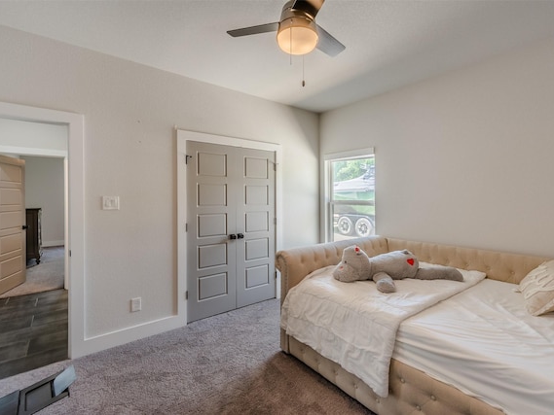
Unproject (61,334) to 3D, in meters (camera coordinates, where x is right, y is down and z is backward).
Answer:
(-2.12, 1.26, -2.75)

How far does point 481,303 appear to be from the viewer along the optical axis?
1767 mm

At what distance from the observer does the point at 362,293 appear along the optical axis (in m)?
1.94

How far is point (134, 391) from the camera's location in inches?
75.6

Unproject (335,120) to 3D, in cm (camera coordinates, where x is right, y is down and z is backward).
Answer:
(87, -129, -387)

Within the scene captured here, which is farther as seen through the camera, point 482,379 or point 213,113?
point 213,113

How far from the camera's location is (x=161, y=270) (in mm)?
2801

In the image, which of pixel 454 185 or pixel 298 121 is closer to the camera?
pixel 454 185

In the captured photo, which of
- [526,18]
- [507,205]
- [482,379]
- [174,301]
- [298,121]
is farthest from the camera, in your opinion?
[298,121]

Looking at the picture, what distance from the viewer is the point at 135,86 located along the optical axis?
2639 mm

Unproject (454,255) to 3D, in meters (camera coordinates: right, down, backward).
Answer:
(1.77, 0.48, -2.57)

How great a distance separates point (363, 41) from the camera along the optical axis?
7.08 feet

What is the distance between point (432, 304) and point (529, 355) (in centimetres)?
59

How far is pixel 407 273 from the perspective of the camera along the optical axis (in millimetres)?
2289

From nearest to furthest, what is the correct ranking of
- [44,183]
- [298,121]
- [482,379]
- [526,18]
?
[482,379] < [526,18] < [298,121] < [44,183]

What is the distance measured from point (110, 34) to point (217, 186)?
161 centimetres

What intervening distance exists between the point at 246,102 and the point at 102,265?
2.36 m

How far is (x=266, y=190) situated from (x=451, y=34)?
95.3 inches

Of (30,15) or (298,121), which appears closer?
(30,15)

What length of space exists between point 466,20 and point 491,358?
2225 millimetres

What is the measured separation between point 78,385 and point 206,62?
9.35 feet

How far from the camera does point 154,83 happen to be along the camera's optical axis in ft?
8.96

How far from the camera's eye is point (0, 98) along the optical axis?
6.93 feet
